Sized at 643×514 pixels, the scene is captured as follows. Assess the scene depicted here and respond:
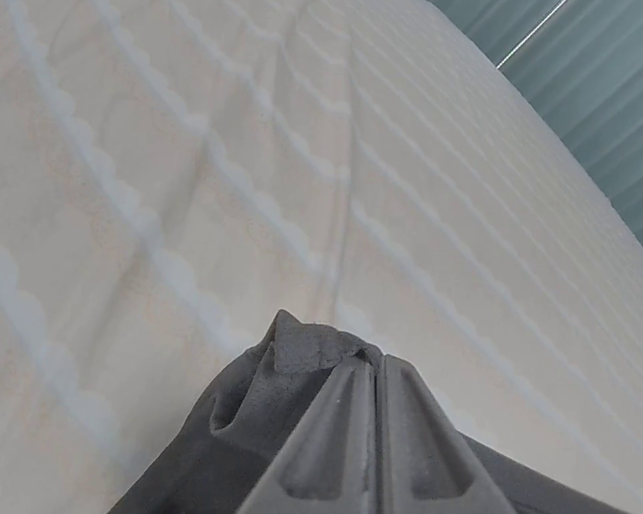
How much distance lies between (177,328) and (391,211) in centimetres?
20.3

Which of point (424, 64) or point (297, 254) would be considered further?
point (424, 64)

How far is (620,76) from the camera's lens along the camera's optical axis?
3.160 ft

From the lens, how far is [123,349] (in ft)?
0.524

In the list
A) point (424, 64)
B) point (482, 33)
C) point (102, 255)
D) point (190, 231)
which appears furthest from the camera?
point (482, 33)

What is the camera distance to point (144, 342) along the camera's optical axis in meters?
0.166

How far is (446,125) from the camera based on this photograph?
46.2 centimetres

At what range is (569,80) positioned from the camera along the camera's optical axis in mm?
1098

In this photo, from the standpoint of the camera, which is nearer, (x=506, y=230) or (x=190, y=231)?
(x=190, y=231)

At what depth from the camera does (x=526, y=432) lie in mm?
262

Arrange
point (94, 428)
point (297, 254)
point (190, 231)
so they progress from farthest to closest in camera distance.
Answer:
point (297, 254) → point (190, 231) → point (94, 428)

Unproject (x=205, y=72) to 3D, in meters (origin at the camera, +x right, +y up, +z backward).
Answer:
(-0.105, 0.154, -0.269)

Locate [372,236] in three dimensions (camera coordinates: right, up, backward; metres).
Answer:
(0.040, 0.016, -0.279)

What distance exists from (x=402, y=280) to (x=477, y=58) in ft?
3.001

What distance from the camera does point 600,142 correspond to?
3.745 feet

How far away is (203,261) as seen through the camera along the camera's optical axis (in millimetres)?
200

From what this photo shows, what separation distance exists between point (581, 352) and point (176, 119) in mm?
501

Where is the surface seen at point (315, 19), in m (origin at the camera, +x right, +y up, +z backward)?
(-0.018, 0.325, -0.411)

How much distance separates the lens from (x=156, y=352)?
0.549ft

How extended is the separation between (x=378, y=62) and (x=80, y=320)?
472 millimetres

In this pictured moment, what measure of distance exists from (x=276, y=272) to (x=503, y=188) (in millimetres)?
399

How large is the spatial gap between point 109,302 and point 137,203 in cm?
5.9

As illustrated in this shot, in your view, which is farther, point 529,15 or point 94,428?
point 529,15
